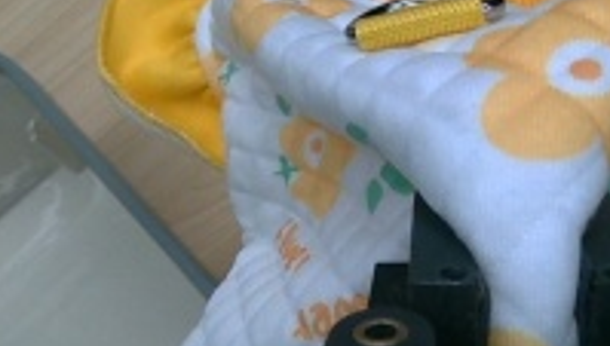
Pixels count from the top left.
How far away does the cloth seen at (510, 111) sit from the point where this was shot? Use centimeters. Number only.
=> 8.4
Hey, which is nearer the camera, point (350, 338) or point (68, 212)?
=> point (350, 338)
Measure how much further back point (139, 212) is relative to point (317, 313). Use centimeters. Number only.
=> 10.9
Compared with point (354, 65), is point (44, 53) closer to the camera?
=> no
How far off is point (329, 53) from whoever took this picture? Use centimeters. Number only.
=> 11.1
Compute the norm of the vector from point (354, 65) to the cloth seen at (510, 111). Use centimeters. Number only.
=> 2.8
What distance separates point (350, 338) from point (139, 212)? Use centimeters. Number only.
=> 17.3
